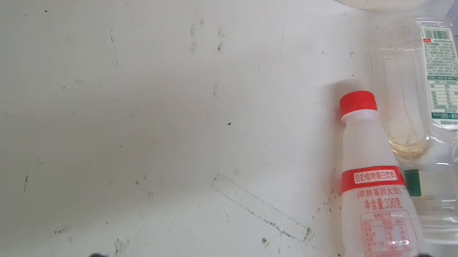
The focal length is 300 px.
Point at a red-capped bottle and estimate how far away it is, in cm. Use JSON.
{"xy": [382, 235], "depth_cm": 19.8}
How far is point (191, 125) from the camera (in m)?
0.256
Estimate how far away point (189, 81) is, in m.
0.267
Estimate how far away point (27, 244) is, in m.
0.219
